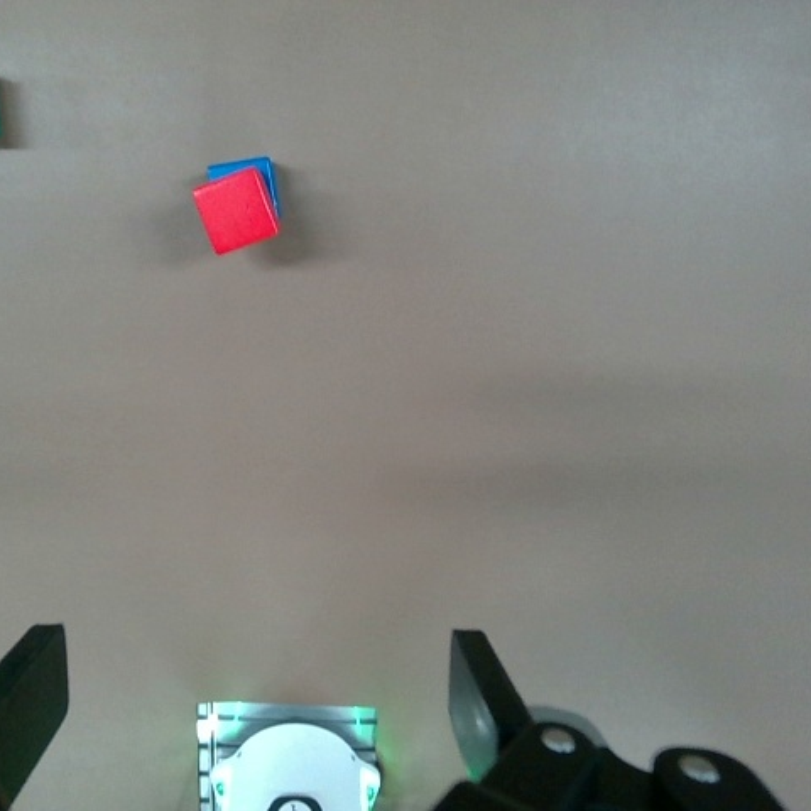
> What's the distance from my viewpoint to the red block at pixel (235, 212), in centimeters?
About 46.7 centimetres
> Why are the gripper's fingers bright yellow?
They aren't yellow; they're black.
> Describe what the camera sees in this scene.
A red block sits on top of a blue block on a plain greyish surface, with the edge of something else just visible at the left side. Two dark gripper fingers reach in at the bottom corners. Between them is a white and metallic device lit with a greenish glow.
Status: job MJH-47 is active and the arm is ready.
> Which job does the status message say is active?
MJH-47
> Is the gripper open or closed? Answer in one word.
Open
